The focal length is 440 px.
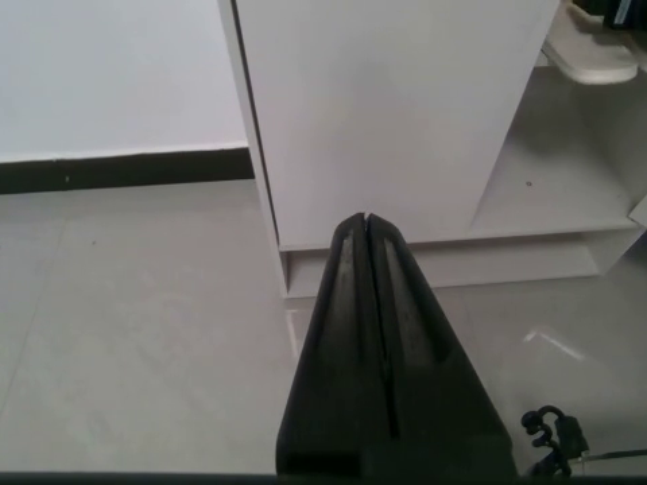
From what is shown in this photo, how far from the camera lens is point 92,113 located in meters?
0.59

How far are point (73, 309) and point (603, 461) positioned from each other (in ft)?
2.13

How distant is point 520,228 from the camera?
48.3 centimetres

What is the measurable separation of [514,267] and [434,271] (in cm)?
10.8

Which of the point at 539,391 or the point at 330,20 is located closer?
the point at 330,20

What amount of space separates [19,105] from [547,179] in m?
0.67

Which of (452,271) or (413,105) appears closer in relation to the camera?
(413,105)

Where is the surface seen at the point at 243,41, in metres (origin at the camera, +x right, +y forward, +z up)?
(-0.052, 0.286, 0.129)

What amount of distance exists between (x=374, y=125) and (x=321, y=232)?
0.453 ft

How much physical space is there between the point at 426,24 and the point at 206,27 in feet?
1.05

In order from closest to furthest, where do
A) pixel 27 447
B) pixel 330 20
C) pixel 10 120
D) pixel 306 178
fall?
pixel 330 20 < pixel 306 178 < pixel 27 447 < pixel 10 120

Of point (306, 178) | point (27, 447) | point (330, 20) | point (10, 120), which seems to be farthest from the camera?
point (10, 120)

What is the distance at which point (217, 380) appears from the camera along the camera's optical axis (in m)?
0.52

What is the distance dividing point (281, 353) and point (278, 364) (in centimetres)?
1.4

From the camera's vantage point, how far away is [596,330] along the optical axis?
0.55 metres

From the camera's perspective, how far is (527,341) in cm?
54.0

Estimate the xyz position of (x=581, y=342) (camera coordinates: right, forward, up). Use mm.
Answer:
(317, 539, -124)

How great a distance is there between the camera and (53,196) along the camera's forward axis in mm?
685

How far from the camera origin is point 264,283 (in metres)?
0.59

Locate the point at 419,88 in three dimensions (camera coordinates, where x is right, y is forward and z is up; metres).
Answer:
(0.070, 0.327, 0.114)

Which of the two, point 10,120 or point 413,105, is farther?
point 10,120

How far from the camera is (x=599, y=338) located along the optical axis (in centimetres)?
54.2

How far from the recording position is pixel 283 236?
1.488ft
